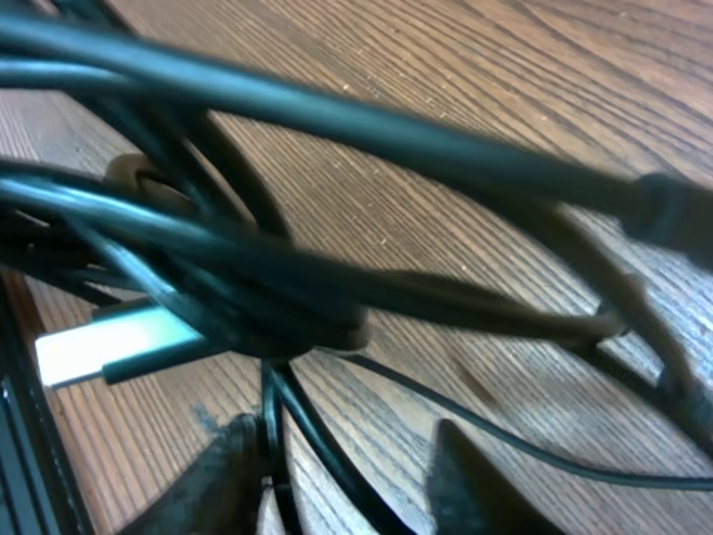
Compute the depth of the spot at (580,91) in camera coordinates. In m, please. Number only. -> 0.213
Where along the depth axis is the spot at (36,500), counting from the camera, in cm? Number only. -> 28.6
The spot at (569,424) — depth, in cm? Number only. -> 18.4
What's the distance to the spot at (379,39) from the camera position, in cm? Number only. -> 27.4
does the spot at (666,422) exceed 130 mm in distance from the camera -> yes
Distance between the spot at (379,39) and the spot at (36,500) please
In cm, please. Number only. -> 33.9
